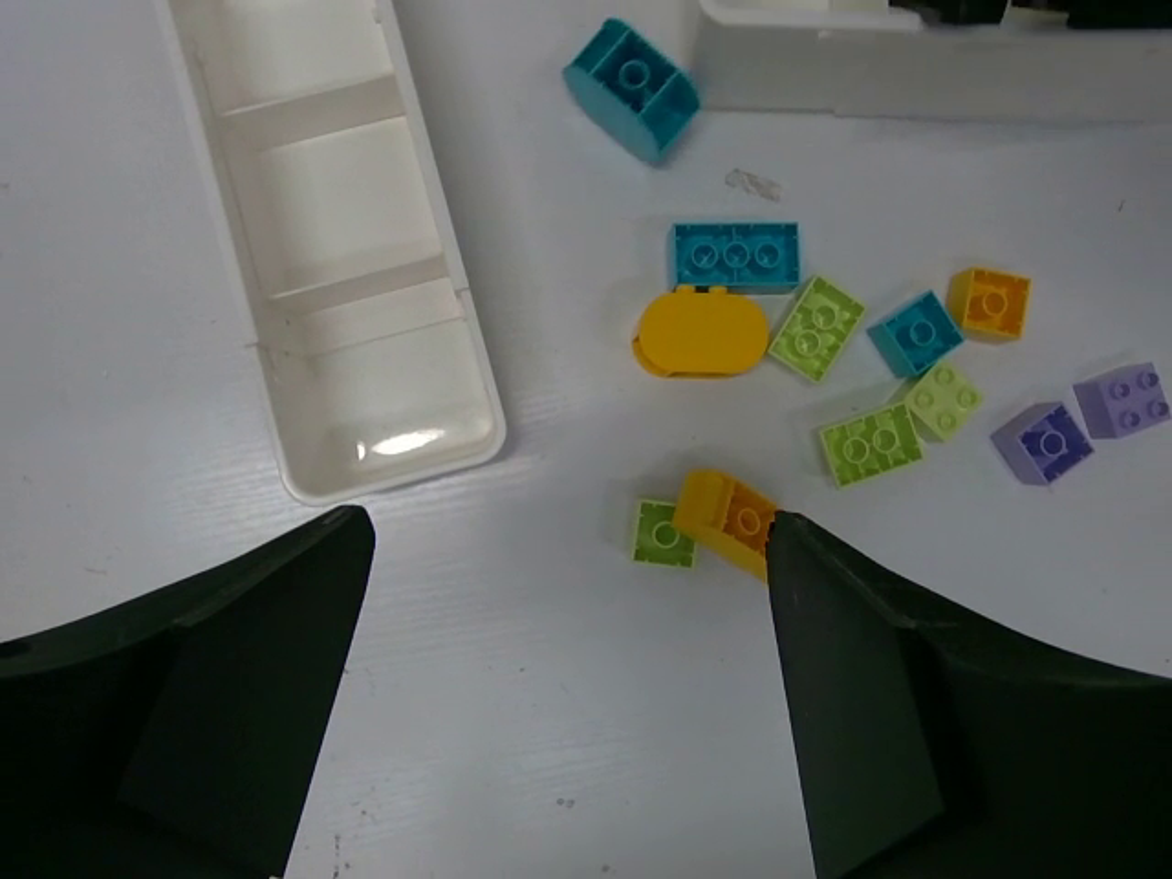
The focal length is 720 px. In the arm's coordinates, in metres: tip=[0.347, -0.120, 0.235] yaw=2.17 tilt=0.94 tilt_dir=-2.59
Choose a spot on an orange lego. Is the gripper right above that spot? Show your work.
Orange lego: at (986, 297)
Spot straight below the gripper: (546, 502)
Gap right in the image ≈ 0.225 m
Gap up in the image ≈ 0.106 m
Image right, in the arm's axes = (cos(yaw), sin(yaw)) = (cos(2.17), sin(2.17)) = (-0.564, 0.826)
Image up, in the arm's axes = (-sin(yaw), cos(yaw)) = (-0.826, -0.564)
Move = gap right × image right + gap up × image up = 0.225 × (-0.564, 0.826) + 0.106 × (-0.826, -0.564) = (-0.214, 0.126) m
New position = tip + move = (0.347, -0.120) + (-0.214, 0.126) = (0.133, 0.006) m
Length of the move = √((-0.214)² + 0.126²) = 0.248 m
Lined up (within 0.02 m)? 0.248 ≥ 0.02, so no
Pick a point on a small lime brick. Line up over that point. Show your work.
Small lime brick: at (661, 544)
Spot straight below the gripper: (546, 502)
Gap right in the image ≈ 0.056 m
Gap up in the image ≈ -0.020 m
Image right, in the arm's axes = (cos(yaw), sin(yaw)) = (cos(2.17), sin(2.17)) = (-0.564, 0.826)
Image up, in the arm's axes = (-sin(yaw), cos(yaw)) = (-0.826, -0.564)
Move = gap right × image right + gap up × image up = 0.056 × (-0.564, 0.826) + (-0.020) × (-0.826, -0.564) = (-0.015, 0.058) m
New position = tip + move = (0.347, -0.120) + (-0.015, 0.058) = (0.332, -0.062) m
Length of the move = √((-0.015)² + 0.058²) = 0.060 m
Lined up already (within 0.02 m)? 0.060 ≥ 0.02, so no
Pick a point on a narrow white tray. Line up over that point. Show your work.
Narrow white tray: at (326, 330)
Spot straight below the gripper: (546, 502)
Gap right in the image ≈ -0.112 m
Gap up in the image ≈ 0.086 m
Image right, in the arm's axes = (cos(yaw), sin(yaw)) = (cos(2.17), sin(2.17)) = (-0.564, 0.826)
Image up, in the arm's axes = (-sin(yaw), cos(yaw)) = (-0.826, -0.564)
Move = gap right × image right + gap up × image up = -0.112 × (-0.564, 0.826) + 0.086 × (-0.826, -0.564) = (-0.008, -0.141) m
New position = tip + move = (0.347, -0.120) + (-0.008, -0.141) = (0.339, -0.261) m
Length of the move = √((-0.008)² + (-0.141)²) = 0.141 m
Lined up already (within 0.02 m)? 0.141 ≥ 0.02, so no
